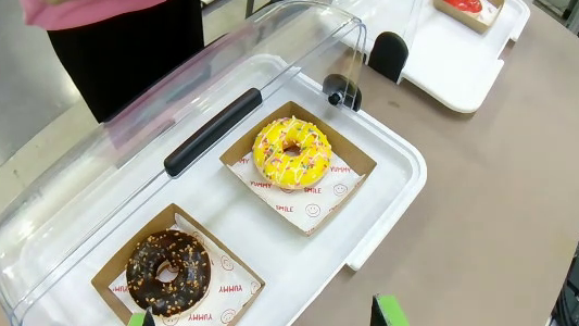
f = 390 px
If the chocolate donut at (172, 298) is nudged a bit to the left in the camera view, does the horizontal gap between it and the yellow donut at (288, 171) shrink?
a) yes
b) no
b
Counting the chocolate donut at (172, 298) and the yellow donut at (288, 171), how many lie further left in the image than the yellow donut at (288, 171): none or one?
a) none
b) one
b
Suppose the cardboard tray at (162, 222) gets nudged to the right in the picture; would it end up more centred?
a) yes
b) no
a
